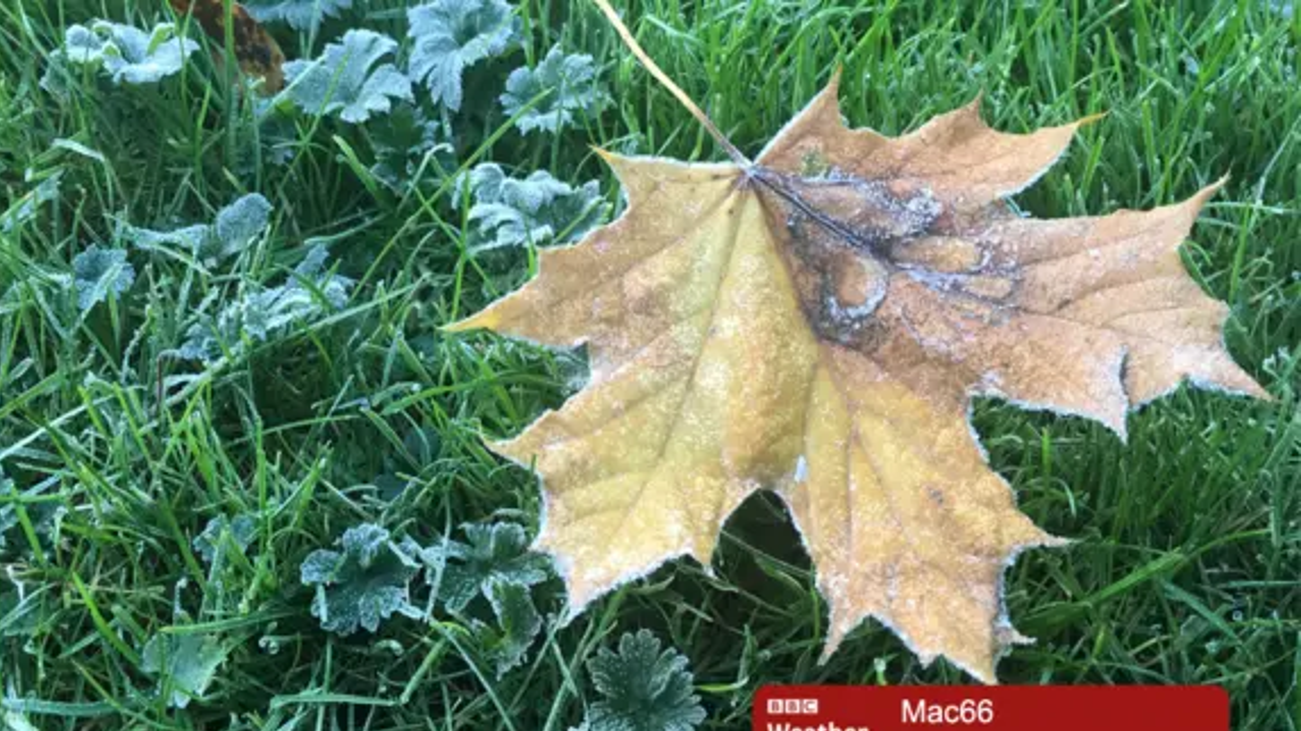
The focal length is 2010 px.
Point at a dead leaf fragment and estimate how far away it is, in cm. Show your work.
Pixel: (848, 357)
Endpoints: (493, 446), (1215, 303)
Size in pixels = sqrt((1215 - 493)^2 + (446 - 303)^2) = 736 px
Physical size ≈ 13.6 cm
Depth = focal length * physical size / size in pixels = 2010 * 13.6 / 736 = 37.1 cm
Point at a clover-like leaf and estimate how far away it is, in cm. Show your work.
Pixel: (525, 207)
Endpoints: (455, 203), (602, 214)
Size in pixels = sqrt((602 - 455)^2 + (214 - 203)^2) = 147 px
Physical size ≈ 3.2 cm
Depth = focal length * physical size / size in pixels = 2010 * 3.2 / 147 = 43.8 cm
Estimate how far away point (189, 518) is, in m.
0.406
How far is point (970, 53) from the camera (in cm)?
45.8
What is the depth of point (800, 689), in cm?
38.2
